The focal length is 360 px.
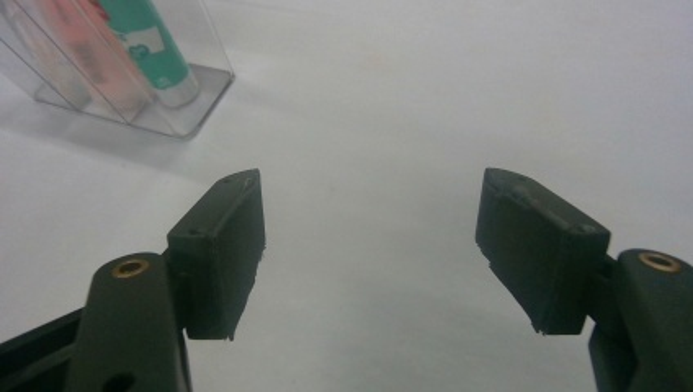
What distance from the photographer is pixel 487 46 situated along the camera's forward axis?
0.750 ft

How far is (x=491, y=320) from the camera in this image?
0.148 meters

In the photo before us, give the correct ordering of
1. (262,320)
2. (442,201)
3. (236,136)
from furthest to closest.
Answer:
1. (236,136)
2. (442,201)
3. (262,320)

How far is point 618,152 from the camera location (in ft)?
0.601

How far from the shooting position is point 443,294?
0.508ft

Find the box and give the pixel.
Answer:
(203, 90)

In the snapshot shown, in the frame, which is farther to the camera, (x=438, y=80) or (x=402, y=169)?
(x=438, y=80)

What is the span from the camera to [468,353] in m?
0.143

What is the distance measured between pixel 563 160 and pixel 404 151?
8.2 centimetres

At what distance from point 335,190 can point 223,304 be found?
115 mm

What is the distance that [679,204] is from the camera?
0.167m

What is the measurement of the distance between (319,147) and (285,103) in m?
0.041

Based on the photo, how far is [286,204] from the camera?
182 mm

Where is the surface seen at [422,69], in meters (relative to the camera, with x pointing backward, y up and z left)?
(-0.222, 0.079, -0.048)

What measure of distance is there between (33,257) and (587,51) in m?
0.334

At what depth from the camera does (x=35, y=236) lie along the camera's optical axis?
183 mm

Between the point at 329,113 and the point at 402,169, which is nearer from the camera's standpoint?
the point at 402,169

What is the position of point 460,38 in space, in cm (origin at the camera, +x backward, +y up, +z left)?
(-23.4, 10.4, -7.6)
